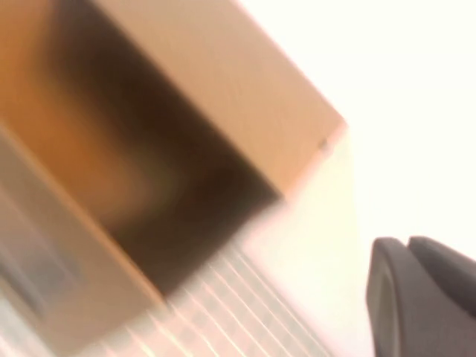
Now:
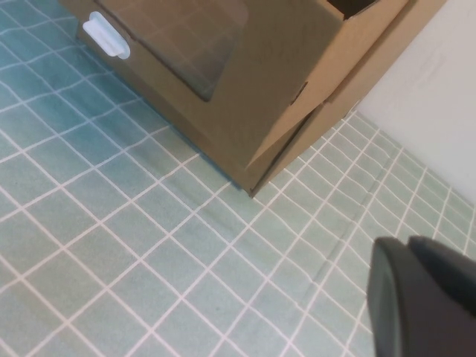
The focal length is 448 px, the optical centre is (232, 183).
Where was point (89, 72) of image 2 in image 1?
out of view
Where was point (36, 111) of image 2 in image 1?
out of view
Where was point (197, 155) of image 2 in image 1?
hidden
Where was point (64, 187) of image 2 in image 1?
out of view
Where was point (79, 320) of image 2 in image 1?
out of view
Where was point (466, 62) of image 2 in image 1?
[314, 209]
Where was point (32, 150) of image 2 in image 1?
out of view
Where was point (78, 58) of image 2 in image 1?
out of view
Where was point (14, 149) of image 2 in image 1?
out of view
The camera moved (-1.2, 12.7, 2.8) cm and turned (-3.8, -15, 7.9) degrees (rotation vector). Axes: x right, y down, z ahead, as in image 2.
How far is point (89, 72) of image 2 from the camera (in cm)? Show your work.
In image 1: out of view, so can't triangulate
Estimated depth: about 50.5 cm
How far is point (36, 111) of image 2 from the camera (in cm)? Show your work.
In image 1: out of view, so can't triangulate
Estimated depth: about 43.5 cm
